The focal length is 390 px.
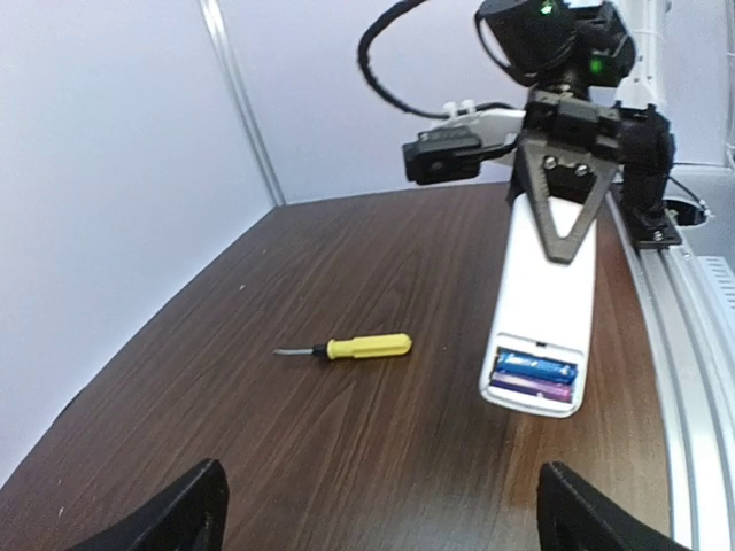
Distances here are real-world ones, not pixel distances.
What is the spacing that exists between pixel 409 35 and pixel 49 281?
0.734m

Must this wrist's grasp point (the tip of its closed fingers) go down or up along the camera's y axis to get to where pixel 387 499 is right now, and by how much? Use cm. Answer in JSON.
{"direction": "down", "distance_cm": 9.8}

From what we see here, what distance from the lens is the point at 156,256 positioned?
626 mm

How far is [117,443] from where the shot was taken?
1.150 feet

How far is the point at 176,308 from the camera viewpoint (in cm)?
58.9

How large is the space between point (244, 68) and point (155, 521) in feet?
3.042

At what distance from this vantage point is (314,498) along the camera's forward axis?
0.850ft

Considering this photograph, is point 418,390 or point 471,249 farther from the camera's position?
point 471,249

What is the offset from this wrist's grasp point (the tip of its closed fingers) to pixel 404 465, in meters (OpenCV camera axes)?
(0.019, 0.080, 0.174)

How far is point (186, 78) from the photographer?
0.665 m

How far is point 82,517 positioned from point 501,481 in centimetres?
40.2

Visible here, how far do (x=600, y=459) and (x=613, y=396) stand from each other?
5.9 cm

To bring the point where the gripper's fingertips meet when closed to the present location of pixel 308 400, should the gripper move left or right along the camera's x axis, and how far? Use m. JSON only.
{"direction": "left", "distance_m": 0.066}

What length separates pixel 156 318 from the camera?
0.582m

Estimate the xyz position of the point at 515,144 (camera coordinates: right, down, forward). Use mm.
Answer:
(97, -100, 247)

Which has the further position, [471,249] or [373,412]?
[471,249]

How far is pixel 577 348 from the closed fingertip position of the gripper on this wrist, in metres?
0.134

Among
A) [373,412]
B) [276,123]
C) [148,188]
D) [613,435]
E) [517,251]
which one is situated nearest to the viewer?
[517,251]

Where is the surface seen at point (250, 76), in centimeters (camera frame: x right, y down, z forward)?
(-29.0, -48.3, 76.5)

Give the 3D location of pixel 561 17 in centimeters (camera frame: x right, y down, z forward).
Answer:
(13.4, -19.6, 21.3)

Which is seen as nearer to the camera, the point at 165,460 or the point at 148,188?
the point at 165,460

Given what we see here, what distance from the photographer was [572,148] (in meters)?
0.209

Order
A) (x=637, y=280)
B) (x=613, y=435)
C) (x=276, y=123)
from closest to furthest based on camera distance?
(x=613, y=435), (x=637, y=280), (x=276, y=123)

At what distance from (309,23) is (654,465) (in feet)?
2.815

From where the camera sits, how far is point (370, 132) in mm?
750

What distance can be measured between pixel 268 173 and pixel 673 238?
843 mm

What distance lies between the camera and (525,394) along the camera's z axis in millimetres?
176
